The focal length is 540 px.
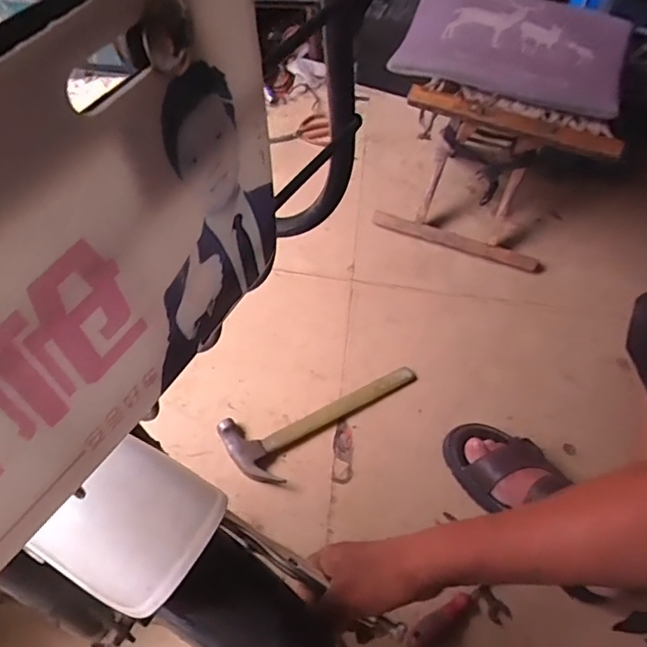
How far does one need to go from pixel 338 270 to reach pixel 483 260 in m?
0.277

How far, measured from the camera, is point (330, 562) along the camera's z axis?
1.529 ft

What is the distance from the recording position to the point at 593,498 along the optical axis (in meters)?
0.430

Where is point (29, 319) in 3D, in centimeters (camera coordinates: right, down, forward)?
(-4.6, -0.1, 8.1)

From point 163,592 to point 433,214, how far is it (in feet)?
3.322

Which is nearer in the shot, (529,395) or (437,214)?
(529,395)

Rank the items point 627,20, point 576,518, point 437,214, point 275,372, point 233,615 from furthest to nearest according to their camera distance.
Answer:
1. point 437,214
2. point 627,20
3. point 275,372
4. point 576,518
5. point 233,615

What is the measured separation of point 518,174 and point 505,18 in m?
0.262

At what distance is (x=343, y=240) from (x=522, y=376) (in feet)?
1.341

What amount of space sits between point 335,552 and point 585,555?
7.87 inches

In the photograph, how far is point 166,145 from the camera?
0.095m

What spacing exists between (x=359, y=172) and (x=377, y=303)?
0.315 meters

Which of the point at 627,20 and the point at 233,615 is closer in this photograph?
the point at 233,615

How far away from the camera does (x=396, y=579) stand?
42.8cm

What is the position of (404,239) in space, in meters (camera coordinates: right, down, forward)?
(0.154, -0.162, 1.069)

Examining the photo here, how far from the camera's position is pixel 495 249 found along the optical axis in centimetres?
105.8

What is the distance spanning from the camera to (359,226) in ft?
3.536

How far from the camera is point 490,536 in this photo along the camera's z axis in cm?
43.6

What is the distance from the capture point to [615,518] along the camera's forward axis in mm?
415

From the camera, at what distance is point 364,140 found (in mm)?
1218

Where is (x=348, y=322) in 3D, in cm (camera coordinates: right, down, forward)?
(4.3, -0.1, 96.8)

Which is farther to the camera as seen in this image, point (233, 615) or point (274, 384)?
point (274, 384)

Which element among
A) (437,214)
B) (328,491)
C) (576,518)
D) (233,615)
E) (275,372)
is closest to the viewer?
(233,615)
